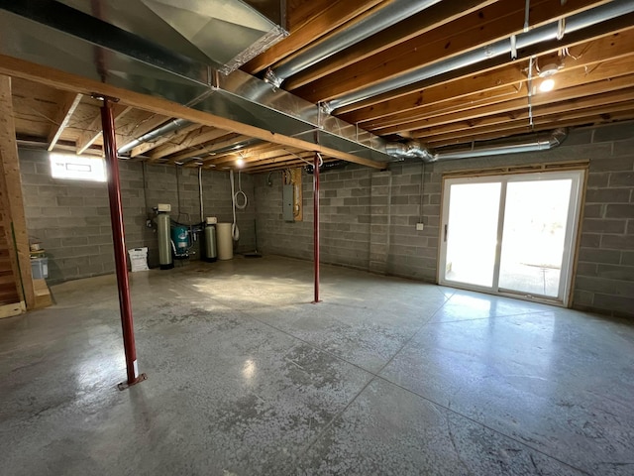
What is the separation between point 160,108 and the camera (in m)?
1.86

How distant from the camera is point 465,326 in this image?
105 inches

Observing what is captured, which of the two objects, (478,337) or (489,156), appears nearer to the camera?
(478,337)

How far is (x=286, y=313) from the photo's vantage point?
300 cm

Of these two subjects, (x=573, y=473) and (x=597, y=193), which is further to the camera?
(x=597, y=193)

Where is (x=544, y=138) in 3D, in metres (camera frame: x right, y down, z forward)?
(2.74, -1.20, 3.02)

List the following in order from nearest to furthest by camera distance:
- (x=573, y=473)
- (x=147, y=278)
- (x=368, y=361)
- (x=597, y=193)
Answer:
(x=573, y=473), (x=368, y=361), (x=597, y=193), (x=147, y=278)

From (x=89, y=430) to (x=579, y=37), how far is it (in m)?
3.62

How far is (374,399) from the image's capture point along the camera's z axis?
1.65 meters

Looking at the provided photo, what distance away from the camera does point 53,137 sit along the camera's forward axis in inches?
132

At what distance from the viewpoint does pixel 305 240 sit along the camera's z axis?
612 cm

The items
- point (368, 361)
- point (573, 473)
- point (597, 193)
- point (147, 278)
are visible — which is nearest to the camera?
point (573, 473)

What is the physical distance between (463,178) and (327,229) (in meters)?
2.75

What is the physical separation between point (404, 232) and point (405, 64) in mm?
3021

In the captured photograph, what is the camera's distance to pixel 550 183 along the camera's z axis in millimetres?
4172

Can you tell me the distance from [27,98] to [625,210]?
658cm

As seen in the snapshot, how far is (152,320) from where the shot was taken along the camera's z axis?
279 centimetres

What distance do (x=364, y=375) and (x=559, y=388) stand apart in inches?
53.4

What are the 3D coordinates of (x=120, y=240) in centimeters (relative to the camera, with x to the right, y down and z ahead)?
(-134, 2, 171)

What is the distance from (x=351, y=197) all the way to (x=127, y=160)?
449 cm

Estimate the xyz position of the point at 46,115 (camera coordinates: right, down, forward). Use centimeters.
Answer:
(-325, -147, 300)

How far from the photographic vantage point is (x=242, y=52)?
137 centimetres
